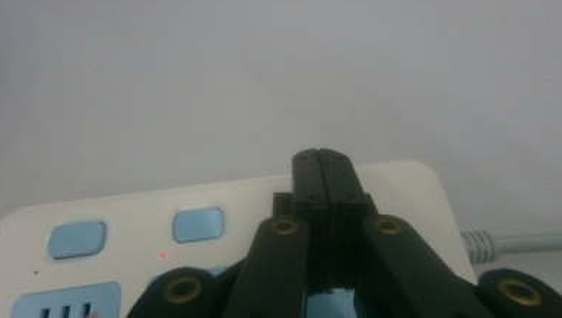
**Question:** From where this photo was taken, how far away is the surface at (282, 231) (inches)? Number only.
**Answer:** 2.8

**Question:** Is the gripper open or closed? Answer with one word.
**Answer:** Closed

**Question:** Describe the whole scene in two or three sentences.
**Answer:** A white power strip with light blue buttons and socket areas lies on a plain pale grey surface, with a grey cord coming out of its right end. A tiny red light is glowing on the strip. A black gripper with brass-coloured rings at its joints reaches up from the bottom and covers part of the strip.

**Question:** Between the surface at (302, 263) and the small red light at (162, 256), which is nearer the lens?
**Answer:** surface at (302, 263)

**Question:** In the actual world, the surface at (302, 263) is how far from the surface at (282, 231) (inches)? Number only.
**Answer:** 0.5

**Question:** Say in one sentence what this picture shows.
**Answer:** A black gripper is held in front of a white power strip with blue buttons and sockets.

